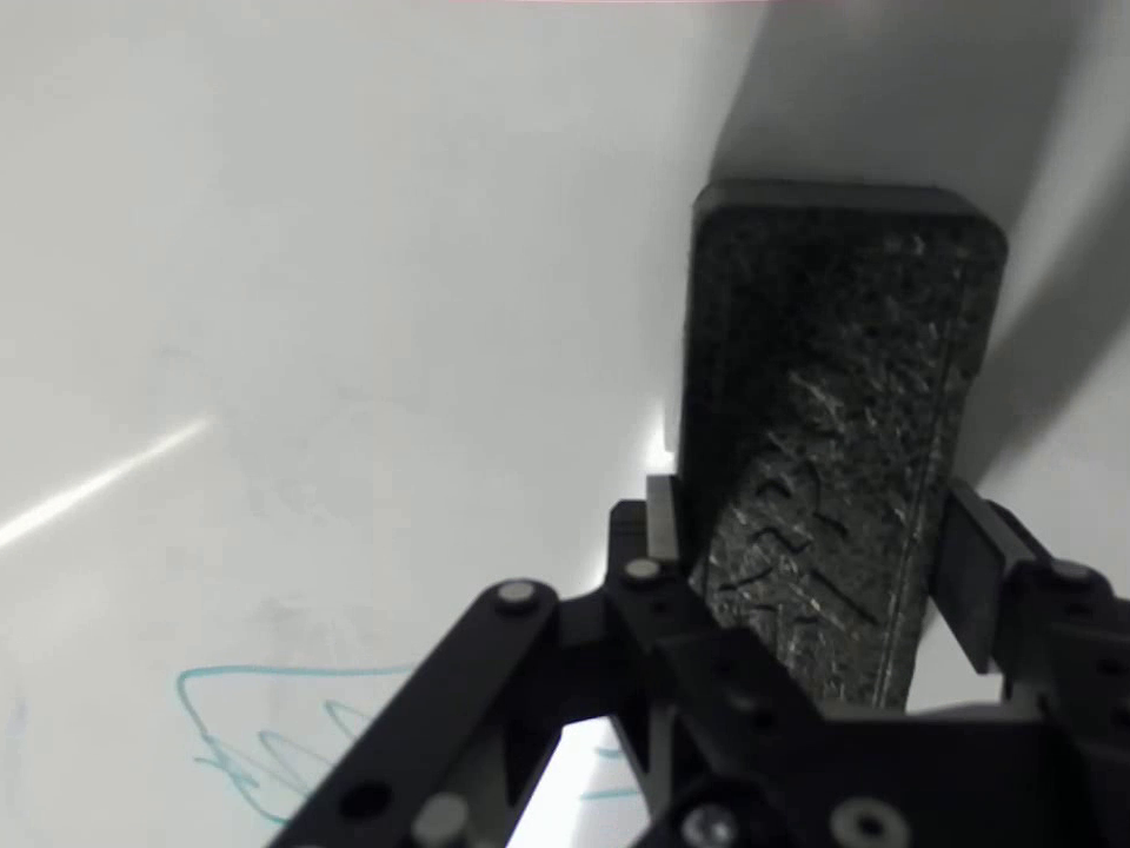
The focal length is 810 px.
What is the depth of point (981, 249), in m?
0.130
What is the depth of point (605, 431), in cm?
18.8
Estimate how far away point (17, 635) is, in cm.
24.4
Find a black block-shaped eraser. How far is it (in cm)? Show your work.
Position in the image: (831, 342)
Edge pixels: (680, 430), (953, 455)
Apparent size = √((953 - 680)² + (455 - 430)²) = 274 px
Real size ≈ 4.9 cm
Distance from the camera = focal length · real size / apparent size = 810 · 4.9 / 274 = 14.5 cm
